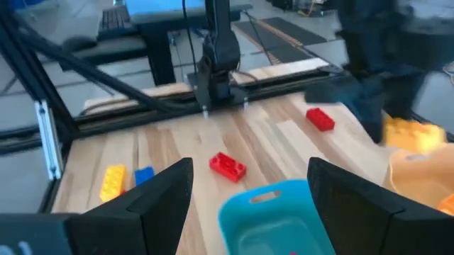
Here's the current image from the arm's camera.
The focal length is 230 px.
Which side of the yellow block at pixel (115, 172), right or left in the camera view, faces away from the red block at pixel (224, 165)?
left
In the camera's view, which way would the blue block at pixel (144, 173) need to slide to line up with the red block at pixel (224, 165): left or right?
right
